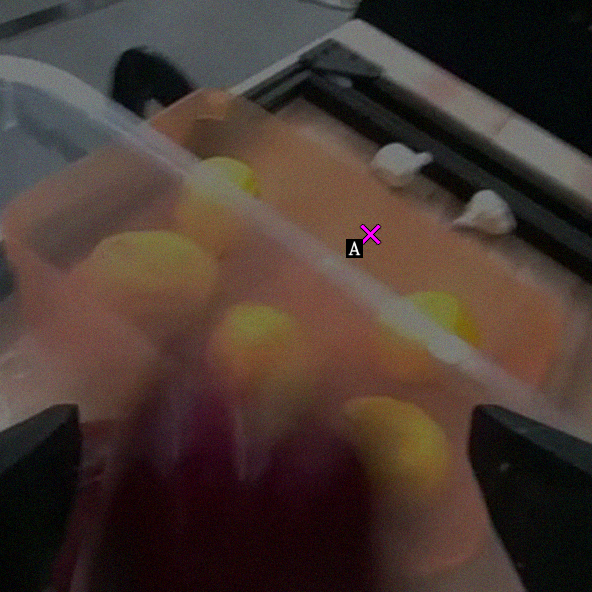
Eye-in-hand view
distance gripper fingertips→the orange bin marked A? 28.8 cm
